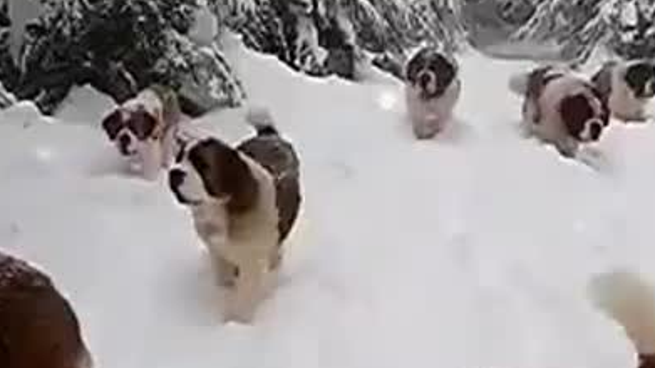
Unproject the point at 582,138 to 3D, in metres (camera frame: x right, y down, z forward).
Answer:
(0.64, -0.12, 3.85)

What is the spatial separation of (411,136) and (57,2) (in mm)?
961

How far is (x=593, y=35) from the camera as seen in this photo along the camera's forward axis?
278 inches

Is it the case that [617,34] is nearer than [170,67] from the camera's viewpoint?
No

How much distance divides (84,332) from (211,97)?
5.96ft

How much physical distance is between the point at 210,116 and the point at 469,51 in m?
2.65

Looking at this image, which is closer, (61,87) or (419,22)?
(61,87)

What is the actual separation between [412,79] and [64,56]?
0.94 m

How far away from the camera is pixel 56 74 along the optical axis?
3.91 meters

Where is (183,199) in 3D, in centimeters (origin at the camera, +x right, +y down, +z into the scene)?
(-23, 3, 241)

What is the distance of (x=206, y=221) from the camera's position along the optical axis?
2.43 metres

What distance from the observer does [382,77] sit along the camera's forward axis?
15.9ft

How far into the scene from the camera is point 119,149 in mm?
3249

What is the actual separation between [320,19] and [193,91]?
1.18m

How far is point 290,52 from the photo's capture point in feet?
15.5

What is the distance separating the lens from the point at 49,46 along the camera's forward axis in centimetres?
391

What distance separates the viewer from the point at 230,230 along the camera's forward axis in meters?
2.40

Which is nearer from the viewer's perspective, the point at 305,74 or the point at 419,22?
the point at 305,74

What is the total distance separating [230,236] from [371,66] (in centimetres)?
272

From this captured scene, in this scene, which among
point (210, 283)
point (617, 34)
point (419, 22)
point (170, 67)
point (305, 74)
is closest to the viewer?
point (210, 283)

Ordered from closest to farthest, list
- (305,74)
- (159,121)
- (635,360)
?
(635,360)
(159,121)
(305,74)

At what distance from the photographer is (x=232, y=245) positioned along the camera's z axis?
2.40 metres

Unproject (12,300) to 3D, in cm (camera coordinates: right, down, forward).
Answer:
(-32, 12, 153)
